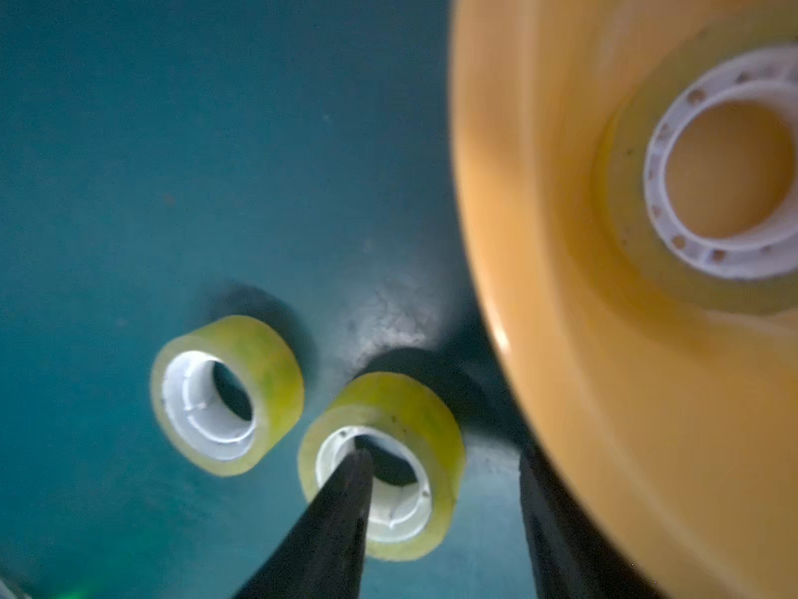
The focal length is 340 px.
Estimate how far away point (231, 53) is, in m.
0.100
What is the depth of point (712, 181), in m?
0.077
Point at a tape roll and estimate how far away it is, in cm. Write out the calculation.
Position in the image: (224, 444)
Endpoints: (172, 443), (279, 335)
Apparent size = sqrt((279 - 172)**2 + (443 - 335)**2) = 152 px
Actual size ~ 5.0 cm
Depth = focal length * actual size / apparent size = 340 * 5.0 / 152 = 11.2 cm
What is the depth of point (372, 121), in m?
0.095
